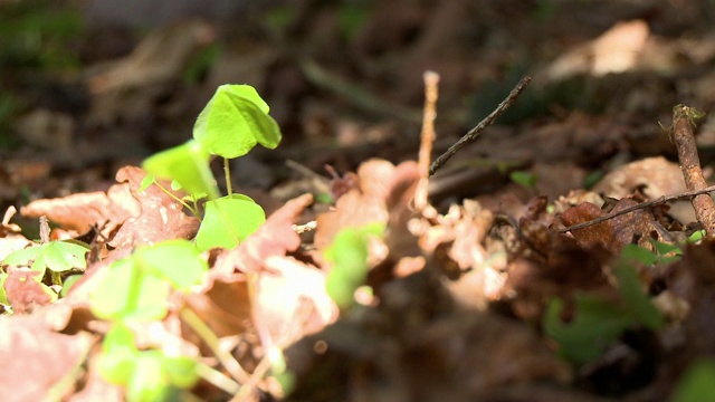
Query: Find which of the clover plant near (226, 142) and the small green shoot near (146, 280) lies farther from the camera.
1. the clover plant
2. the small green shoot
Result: 1
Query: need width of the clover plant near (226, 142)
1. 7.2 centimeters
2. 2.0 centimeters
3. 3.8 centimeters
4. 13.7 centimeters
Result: 3
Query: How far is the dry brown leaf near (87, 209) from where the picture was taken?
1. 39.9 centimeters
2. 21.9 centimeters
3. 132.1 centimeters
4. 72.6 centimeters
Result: 1
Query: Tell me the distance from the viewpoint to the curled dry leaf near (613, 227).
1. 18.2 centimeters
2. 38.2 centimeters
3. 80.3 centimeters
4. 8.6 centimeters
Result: 2
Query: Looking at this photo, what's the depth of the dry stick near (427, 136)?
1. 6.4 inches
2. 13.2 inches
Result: 2
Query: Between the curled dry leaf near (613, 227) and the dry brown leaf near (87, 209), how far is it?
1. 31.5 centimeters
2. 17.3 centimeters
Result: 2
